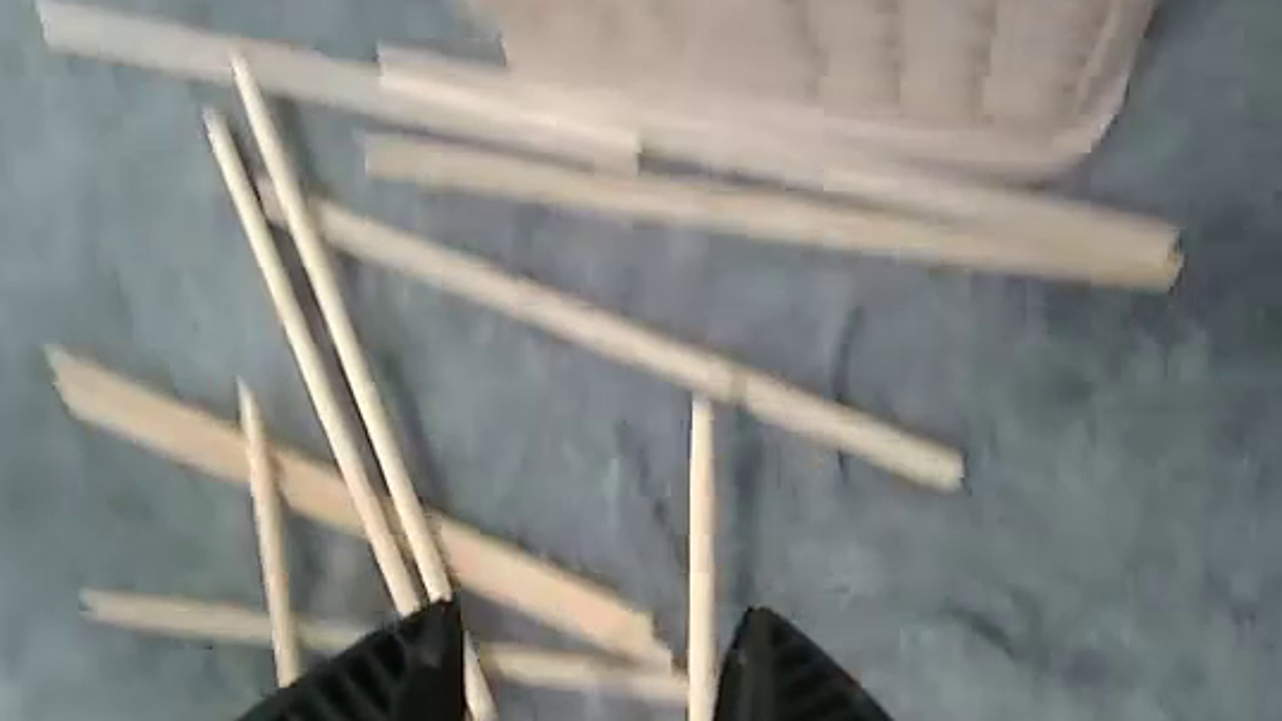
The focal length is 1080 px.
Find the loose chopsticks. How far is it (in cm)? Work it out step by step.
Pixel: (614, 340)
Opposite edges: (322, 221), (963, 477)
Size in the image = sqrt((963 - 322)^2 + (477 - 221)^2) = 690 px
Actual size: about 17.1 cm
Depth = focal length * actual size / size in the image = 1080 * 17.1 / 690 = 26.8 cm
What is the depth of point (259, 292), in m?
0.30
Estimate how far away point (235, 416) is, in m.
0.30
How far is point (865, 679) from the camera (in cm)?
24.3
